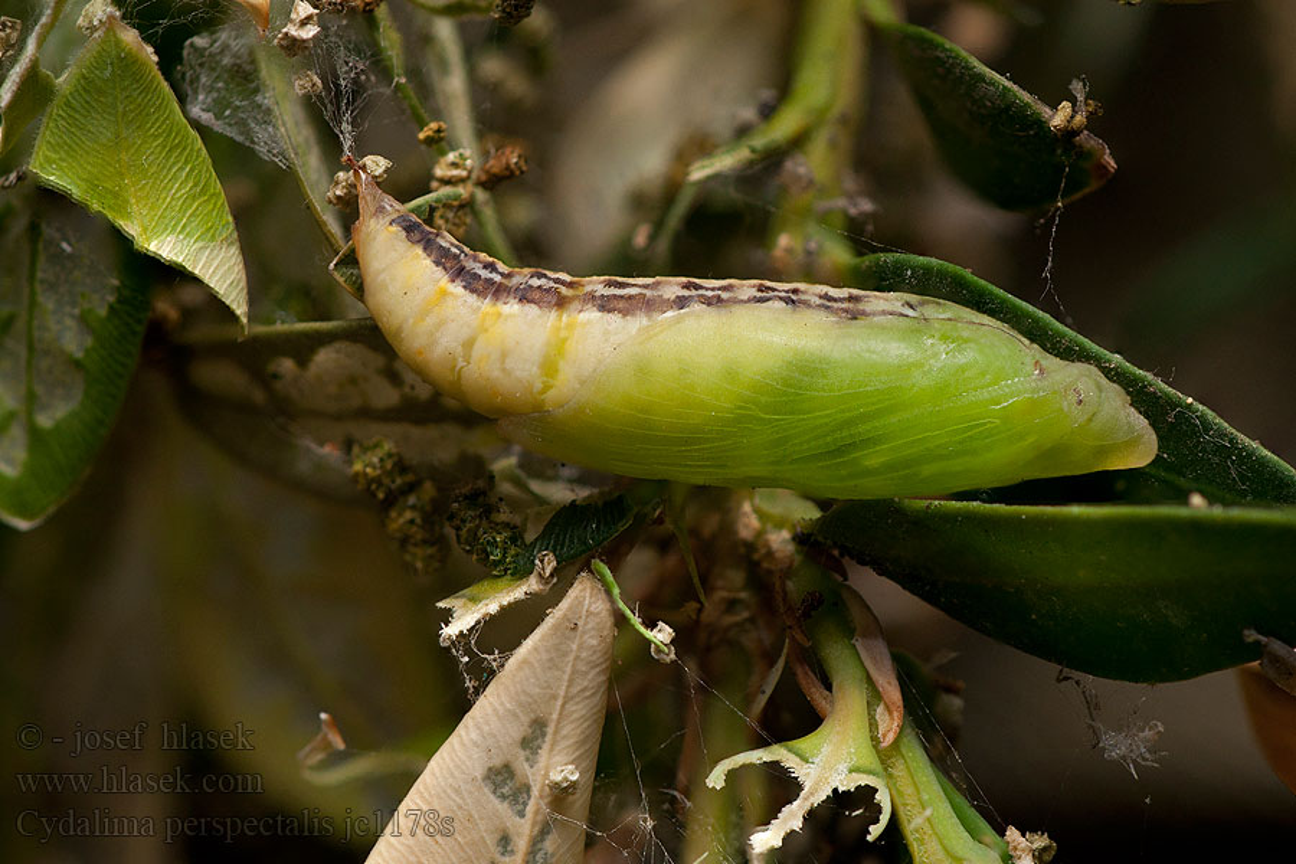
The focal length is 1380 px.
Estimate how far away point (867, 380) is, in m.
0.031
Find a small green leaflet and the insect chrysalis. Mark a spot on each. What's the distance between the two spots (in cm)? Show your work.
Small green leaflet: pixel (140, 162), depth ≈ 3.3 cm
Insect chrysalis: pixel (739, 375), depth ≈ 3.1 cm
Difference in the image plane ≈ 1.5 cm
Depth difference = 3.3 − 3.1 = 0.2 cm
Total distance = √(difference in the image plane² + depth difference²) = √(1.5² + 0.2²) = 1.5 cm
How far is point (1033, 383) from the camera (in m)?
0.031
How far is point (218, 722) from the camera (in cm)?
4.5
